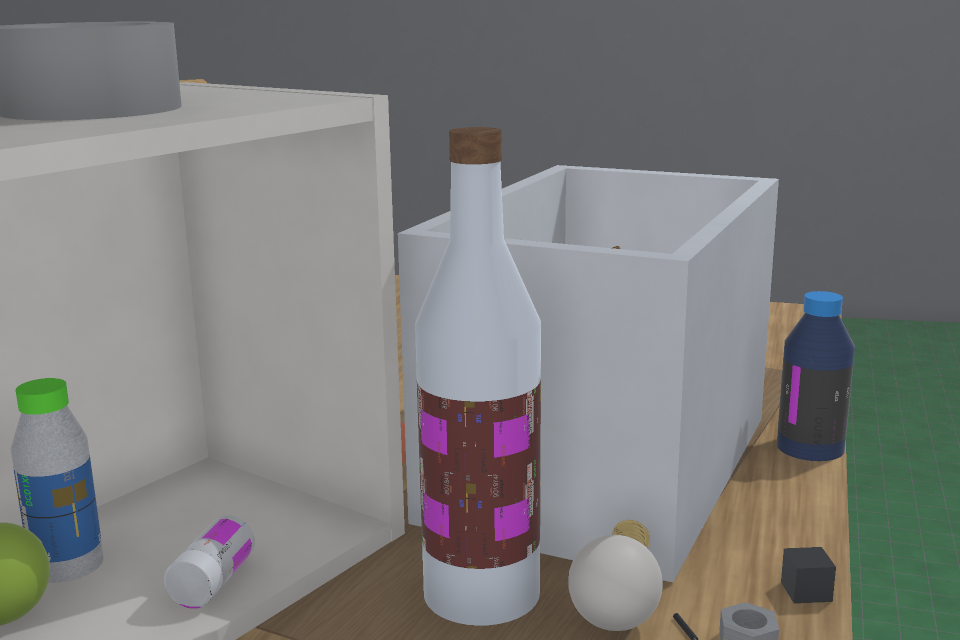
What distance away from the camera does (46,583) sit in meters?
0.650

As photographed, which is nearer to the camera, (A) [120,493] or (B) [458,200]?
(B) [458,200]

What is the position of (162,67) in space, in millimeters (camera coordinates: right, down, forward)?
(-180, -143, 605)

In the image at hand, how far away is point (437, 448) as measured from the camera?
0.637m

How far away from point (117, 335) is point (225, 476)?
0.142 m

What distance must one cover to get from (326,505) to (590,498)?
0.663ft

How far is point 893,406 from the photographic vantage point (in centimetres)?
265.5

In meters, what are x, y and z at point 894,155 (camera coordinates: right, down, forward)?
(1.236, -0.491, 3.178)

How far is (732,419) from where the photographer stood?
835 millimetres

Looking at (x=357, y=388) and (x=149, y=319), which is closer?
(x=357, y=388)

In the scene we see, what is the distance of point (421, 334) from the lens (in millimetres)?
626

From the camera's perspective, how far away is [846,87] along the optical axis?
10.324 ft

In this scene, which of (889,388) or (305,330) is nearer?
(305,330)

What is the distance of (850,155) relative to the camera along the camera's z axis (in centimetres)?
320.2

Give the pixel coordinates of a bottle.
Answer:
(816, 382)

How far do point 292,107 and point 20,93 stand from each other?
147mm

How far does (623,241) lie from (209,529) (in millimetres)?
456

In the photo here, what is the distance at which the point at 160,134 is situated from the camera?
0.546m
